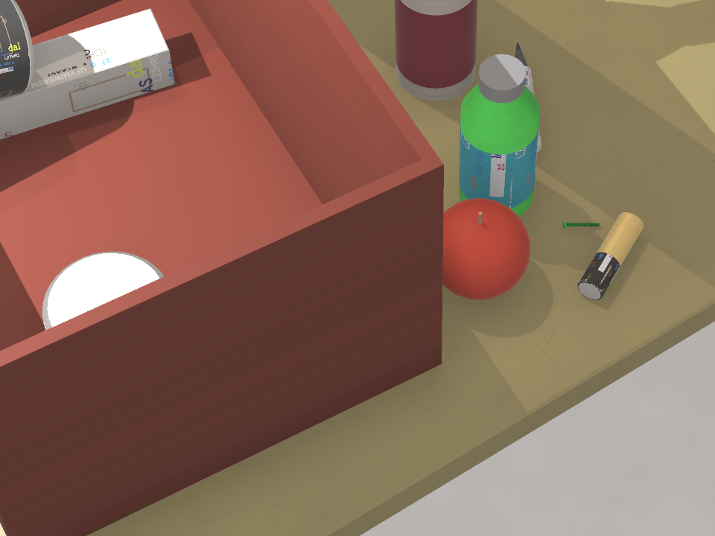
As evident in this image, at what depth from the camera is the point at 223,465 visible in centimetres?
126.3

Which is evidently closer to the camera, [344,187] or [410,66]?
[344,187]

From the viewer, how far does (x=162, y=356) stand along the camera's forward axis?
113.0cm

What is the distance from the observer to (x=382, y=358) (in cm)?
126.0

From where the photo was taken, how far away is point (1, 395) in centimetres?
107.9

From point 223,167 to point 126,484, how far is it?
274 mm

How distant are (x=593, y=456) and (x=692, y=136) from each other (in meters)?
0.81

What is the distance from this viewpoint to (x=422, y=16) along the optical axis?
4.438ft

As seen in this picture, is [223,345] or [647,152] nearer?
[223,345]

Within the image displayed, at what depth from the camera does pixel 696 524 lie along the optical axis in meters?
2.11

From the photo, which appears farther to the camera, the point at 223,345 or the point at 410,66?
the point at 410,66

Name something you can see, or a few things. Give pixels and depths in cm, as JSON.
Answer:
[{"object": "bolt", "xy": [580, 224], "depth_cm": 136.1}, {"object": "bottle", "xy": [499, 136], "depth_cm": 128.9}]

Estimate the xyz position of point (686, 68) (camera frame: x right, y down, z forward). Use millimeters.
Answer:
(238, -145, 1438)

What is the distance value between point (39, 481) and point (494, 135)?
1.210 feet

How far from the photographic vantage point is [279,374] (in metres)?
1.21

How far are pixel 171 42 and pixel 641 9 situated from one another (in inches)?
13.71

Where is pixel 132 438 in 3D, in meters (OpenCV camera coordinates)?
(-0.134, 0.102, 1.182)

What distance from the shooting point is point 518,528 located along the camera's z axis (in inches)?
83.09
